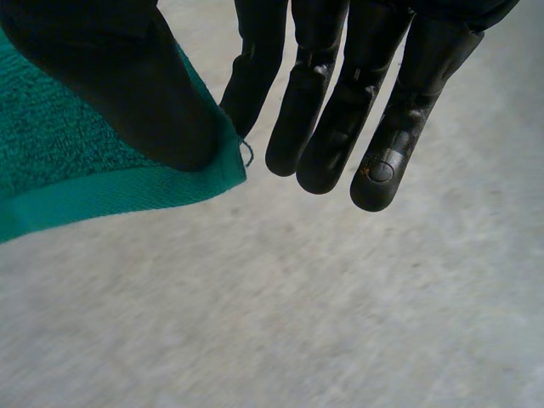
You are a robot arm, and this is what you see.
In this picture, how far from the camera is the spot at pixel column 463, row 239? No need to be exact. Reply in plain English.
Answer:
Around 77cm.
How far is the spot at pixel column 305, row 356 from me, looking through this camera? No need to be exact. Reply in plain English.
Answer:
62cm or so.
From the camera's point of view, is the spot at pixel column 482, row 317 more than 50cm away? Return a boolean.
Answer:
true
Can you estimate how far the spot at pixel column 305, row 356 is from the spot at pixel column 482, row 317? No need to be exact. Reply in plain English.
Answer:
Approximately 46cm.
